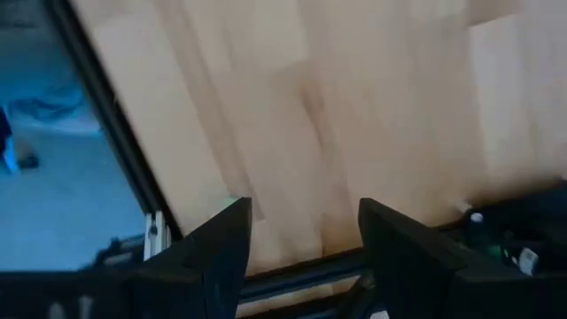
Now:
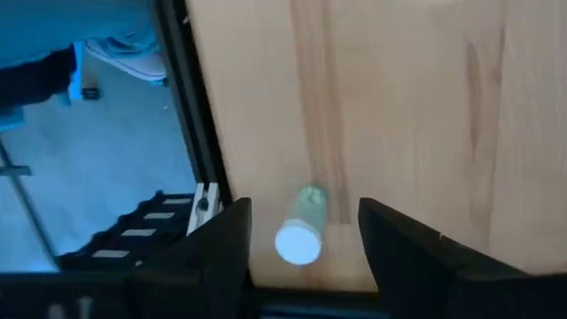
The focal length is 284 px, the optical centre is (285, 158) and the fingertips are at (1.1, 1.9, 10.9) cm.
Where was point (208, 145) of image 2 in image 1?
[147, 182]
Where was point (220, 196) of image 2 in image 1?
[165, 220]
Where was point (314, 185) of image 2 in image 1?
[231, 196]
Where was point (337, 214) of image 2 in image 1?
[254, 213]
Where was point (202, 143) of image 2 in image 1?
[142, 181]
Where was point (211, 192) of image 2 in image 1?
[158, 219]
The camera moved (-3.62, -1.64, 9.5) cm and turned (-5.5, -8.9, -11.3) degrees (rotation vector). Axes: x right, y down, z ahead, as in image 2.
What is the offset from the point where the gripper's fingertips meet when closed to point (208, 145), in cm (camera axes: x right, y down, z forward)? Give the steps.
Match in image 1: (147, 182)
Lens distortion: small, but there's too little parallax to triangulate reliably
Depth by eye ≈ 22.8 cm
Right of the camera = (x − centre x) × depth ÷ focal length = (208 − 285) × 22.8 ÷ 284 = -6.2 cm
Down from the camera = (y − centre y) × depth ÷ focal length = (145 − 158) × 22.8 ÷ 284 = -1.0 cm
From the fingertips = (right, down, depth) − fingertips = (-6.2, -1.0, 22.8) − (1.1, 1.9, 10.9) = (-7.3, -2.9, 11.9) cm
Is that point where the fingertips would close? no
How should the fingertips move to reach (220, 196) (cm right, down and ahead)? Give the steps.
Match in image 1: (165, 220)
Lens distortion: small
With the camera's turn undone = (165, 220) rotated by (5.5, 8.9, 11.3) degrees = (209, 171)
Disparity in y = 171 − 196 = -25 px
Pixels from centre = 171 − 158 = 13 px
Depth = (focal length × move down − pixels from centre × move ahead) ÷ disparity = (284 × (-1.64) − 13 × 9.5) ÷ (-25) = (-465.76 − 123.5) ÷ (-25) = -589.26 ÷ (-25) = 23.6 cm
Right of the camera = (x − centre x) × depth ÷ focal length = (220 − 285) × 23.6 ÷ 284 = -5.4 cm
Down from the camera = (y − centre y) × depth ÷ focal length = (196 − 158) × 23.6 ÷ 284 = 3.2 cm
From the fingertips = (right, down, depth) − fingertips = (-5.4, 3.2, 23.6) − (1.1, 1.9, 10.9) = (-6.5, 1.3, 12.7) cm
Is that point where the fingertips would close? no
